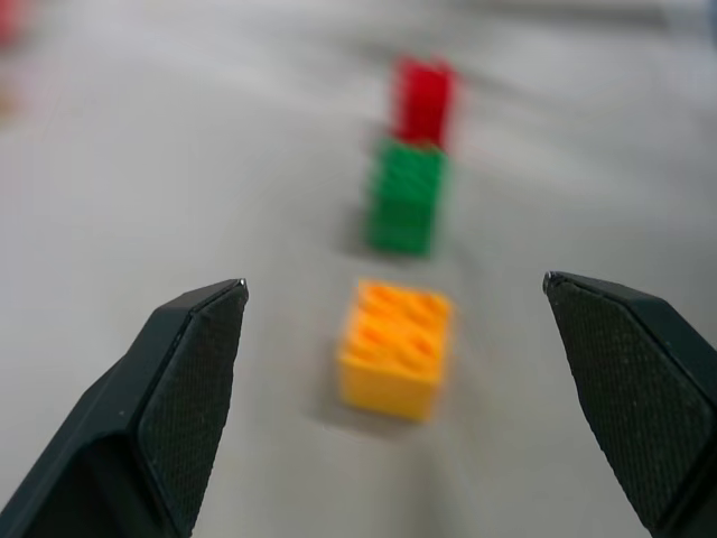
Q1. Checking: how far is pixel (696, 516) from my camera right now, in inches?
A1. ~2.4 inches

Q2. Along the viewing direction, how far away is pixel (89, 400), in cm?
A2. ~6.0 centimetres

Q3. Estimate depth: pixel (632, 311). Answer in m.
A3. ~0.073 metres

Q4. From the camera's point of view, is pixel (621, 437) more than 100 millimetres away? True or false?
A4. False

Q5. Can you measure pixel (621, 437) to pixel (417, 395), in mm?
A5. ~89 millimetres

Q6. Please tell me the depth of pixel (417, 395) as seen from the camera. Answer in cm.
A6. ~15.9 centimetres

